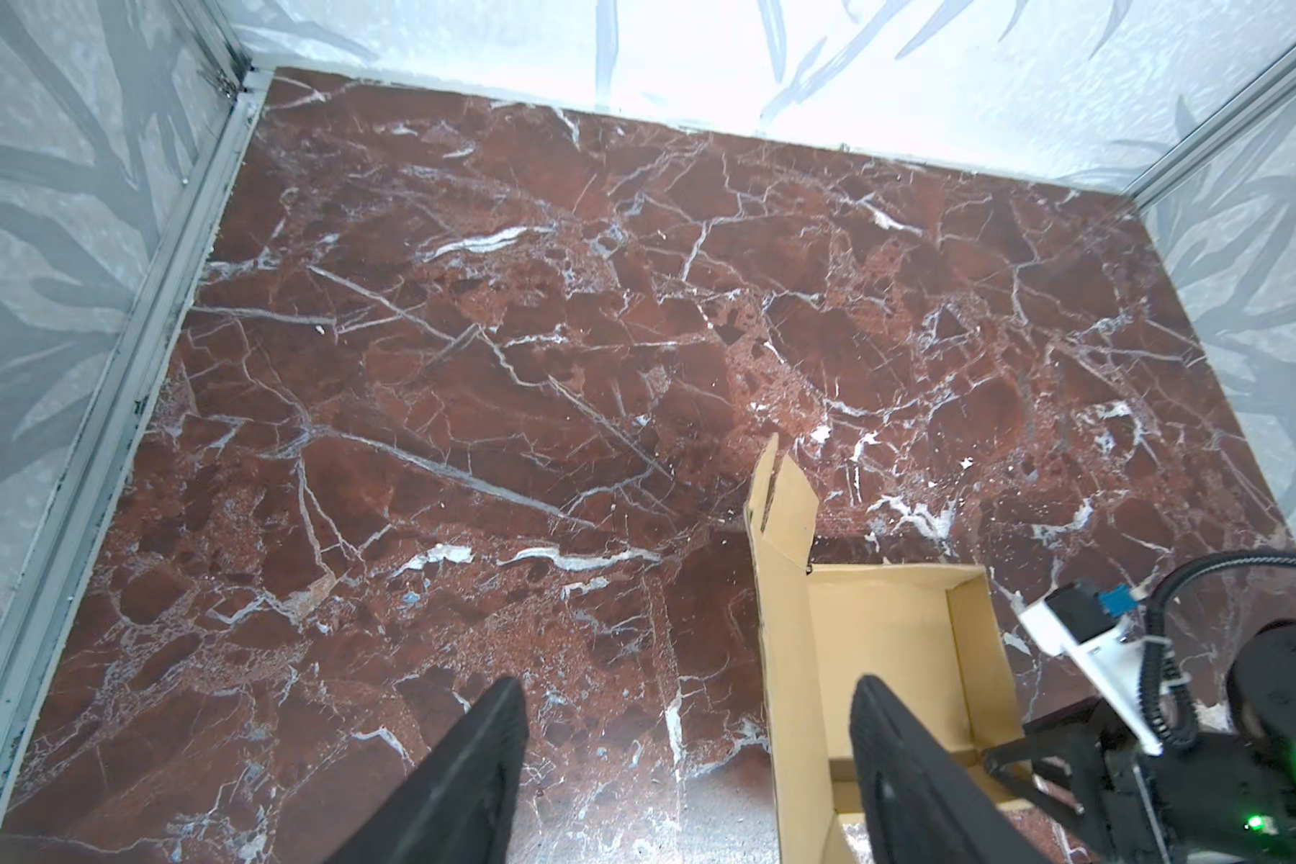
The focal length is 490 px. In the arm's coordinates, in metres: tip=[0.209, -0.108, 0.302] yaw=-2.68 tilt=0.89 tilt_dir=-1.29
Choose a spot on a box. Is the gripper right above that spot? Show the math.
Box: at (904, 622)
Where the gripper would land: (599, 669)
Gap right in the image ≈ 0.257 m
Gap up in the image ≈ 0.031 m
Image right, in the arm's axes = (cos(yaw), sin(yaw)) = (cos(-2.68), sin(-2.68)) = (-0.895, -0.445)
Image up, in the arm's axes = (-sin(yaw), cos(yaw)) = (0.445, -0.895)
Move = gap right * image right + gap up * image up = 0.257 * (-0.895, -0.445) + 0.031 * (0.445, -0.895) = (-0.216, -0.142) m
Target = tip + move = (0.209, -0.108) + (-0.216, -0.142) = (-0.007, -0.250) m
Distance to move = sqrt((-0.216)^2 + (-0.142)^2) = 0.258 m
Lined up (within 0.02 m)? 0.258 >= 0.02, so no
